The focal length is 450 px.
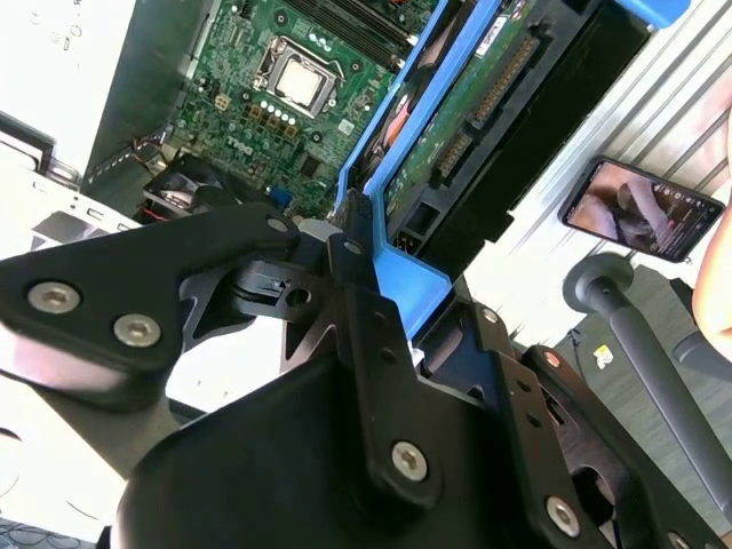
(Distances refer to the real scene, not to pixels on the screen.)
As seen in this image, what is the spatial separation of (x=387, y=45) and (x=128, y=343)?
0.39 metres

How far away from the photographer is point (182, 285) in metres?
0.08

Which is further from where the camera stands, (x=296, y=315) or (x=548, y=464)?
(x=296, y=315)

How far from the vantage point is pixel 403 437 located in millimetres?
67

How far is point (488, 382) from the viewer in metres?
0.10

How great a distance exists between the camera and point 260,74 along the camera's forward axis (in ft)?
1.34

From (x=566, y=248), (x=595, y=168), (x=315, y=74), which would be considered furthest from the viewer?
(x=566, y=248)

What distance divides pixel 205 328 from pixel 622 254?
1.763 feet

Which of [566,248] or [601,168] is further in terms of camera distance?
[566,248]

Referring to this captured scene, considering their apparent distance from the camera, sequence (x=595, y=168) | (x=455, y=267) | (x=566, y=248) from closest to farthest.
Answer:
(x=455, y=267) < (x=595, y=168) < (x=566, y=248)

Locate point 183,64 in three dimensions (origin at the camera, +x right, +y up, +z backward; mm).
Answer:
(-164, 187, -406)

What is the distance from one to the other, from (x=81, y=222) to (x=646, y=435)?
2.23 m

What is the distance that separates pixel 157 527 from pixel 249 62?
0.42 metres

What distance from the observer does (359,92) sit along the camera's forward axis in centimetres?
41.7

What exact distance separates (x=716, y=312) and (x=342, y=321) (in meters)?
0.67

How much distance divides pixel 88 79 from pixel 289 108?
17.9cm

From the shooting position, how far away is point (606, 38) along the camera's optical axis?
4.00 inches

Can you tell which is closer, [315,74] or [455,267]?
[455,267]

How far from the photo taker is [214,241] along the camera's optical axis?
9.2 cm

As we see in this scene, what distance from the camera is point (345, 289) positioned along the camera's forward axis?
93mm

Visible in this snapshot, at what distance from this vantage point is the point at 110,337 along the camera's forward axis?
0.06 metres

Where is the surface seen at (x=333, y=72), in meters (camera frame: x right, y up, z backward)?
(-0.028, 0.180, -0.407)

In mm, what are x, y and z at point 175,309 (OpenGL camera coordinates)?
(-31, -6, -73)
